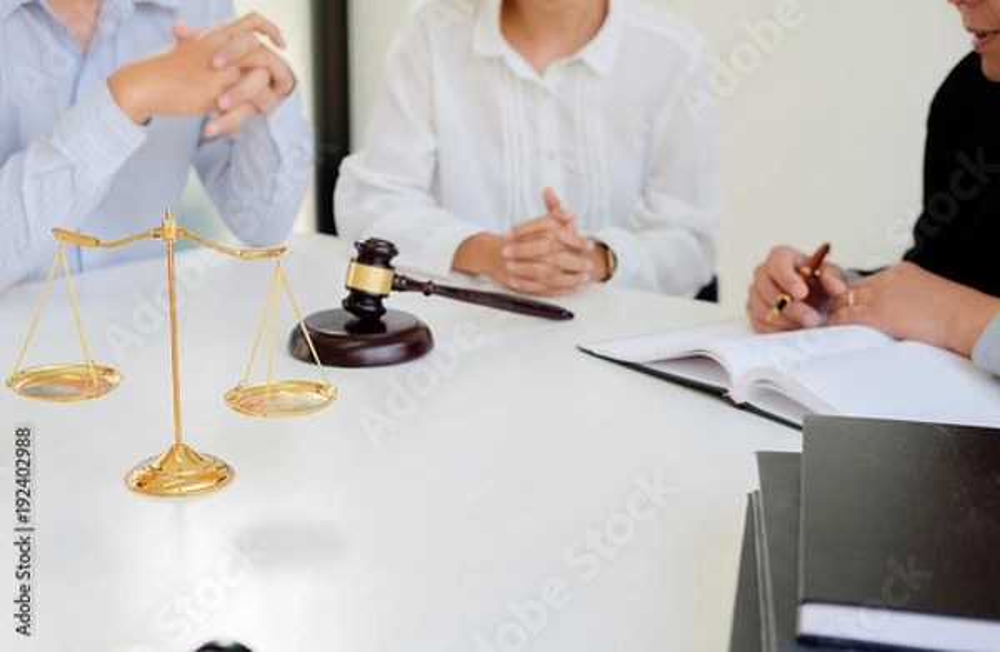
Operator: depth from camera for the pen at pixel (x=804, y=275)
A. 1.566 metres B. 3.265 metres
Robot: A
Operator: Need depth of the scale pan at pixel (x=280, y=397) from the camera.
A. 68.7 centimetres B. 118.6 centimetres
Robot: B
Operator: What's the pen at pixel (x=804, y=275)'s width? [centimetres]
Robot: 1.0 centimetres.
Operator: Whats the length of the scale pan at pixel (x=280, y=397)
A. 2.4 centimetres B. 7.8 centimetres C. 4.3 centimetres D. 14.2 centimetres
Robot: B
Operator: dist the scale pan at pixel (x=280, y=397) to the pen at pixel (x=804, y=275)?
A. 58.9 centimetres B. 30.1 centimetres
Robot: A
